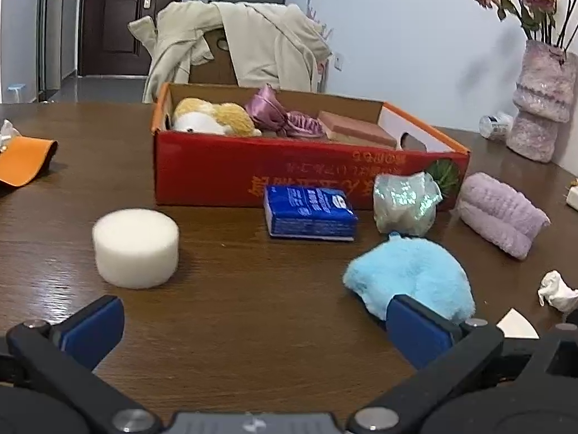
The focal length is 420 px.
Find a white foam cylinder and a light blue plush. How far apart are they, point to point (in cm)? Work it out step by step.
White foam cylinder: pixel (135, 243), depth ≈ 26.3 cm
Light blue plush: pixel (418, 268), depth ≈ 26.7 cm
Gap in the image plane ≈ 19.0 cm
Depth gap = 26.7 − 26.3 = 0.4 cm
Straight-line distance = √(gap in the image plane² + depth gap²) = √(19.0² + 0.4²) = 19.0 cm
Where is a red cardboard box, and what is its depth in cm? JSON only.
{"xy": [201, 170], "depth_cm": 36.5}
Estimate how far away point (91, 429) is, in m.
0.057
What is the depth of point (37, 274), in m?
0.262
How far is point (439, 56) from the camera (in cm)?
117.4
